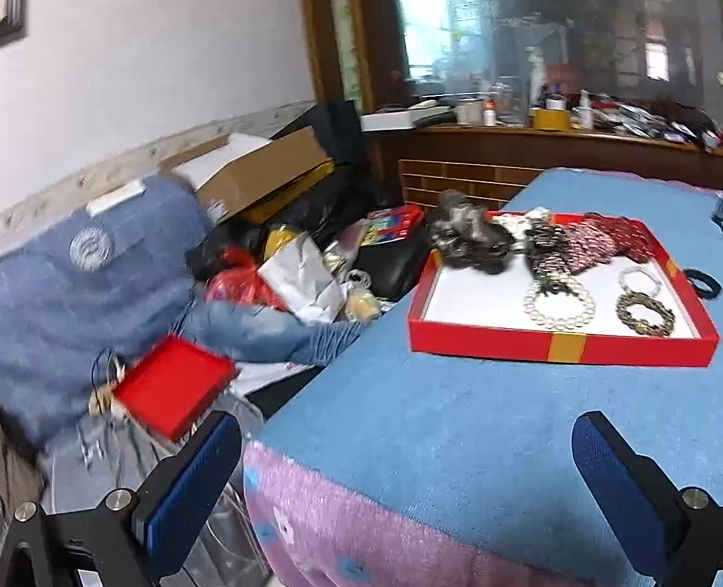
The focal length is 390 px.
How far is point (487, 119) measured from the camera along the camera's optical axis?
1.007 meters

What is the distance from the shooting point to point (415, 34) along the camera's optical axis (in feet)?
4.046

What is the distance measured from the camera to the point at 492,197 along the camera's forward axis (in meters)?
1.108

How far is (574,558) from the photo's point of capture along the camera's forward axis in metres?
0.139

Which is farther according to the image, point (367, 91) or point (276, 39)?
point (276, 39)

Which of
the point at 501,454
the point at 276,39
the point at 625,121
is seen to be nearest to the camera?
the point at 501,454

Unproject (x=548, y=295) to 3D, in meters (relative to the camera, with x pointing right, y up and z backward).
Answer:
(0.176, -0.001, -0.339)

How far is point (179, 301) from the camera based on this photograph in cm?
104.5

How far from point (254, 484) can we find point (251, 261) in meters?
0.827

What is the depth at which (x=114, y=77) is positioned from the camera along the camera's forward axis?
102.4cm

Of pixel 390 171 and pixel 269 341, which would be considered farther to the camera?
pixel 390 171

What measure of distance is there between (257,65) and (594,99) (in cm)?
131.2

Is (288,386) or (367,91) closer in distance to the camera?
(288,386)

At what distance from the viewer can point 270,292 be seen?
0.956 meters

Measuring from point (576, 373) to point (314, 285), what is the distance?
73.4 cm

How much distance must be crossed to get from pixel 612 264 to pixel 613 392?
7.97 inches

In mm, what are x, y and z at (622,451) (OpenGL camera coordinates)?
(62, -38, -73)

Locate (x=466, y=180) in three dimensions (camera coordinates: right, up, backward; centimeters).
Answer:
(31.9, 35.4, -115.0)

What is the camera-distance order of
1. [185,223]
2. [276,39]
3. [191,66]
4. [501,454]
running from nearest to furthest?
[501,454] < [185,223] < [191,66] < [276,39]

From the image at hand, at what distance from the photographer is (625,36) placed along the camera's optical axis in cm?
74.3

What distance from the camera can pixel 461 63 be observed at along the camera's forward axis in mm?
1172

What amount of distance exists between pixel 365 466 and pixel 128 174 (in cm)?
136.3

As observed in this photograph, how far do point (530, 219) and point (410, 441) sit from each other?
0.268 m
